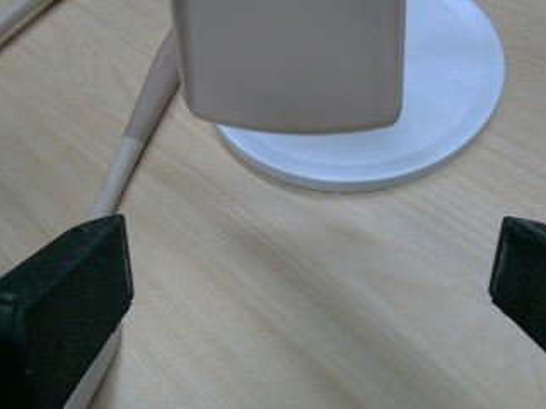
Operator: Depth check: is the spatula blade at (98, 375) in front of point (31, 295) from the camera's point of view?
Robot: no
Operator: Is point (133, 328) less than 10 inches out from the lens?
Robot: yes
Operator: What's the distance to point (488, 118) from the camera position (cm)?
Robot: around 22.7 centimetres
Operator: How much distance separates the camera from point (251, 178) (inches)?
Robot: around 9.6 inches
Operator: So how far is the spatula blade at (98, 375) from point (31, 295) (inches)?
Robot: around 6.6 inches
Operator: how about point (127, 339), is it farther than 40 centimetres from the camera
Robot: no
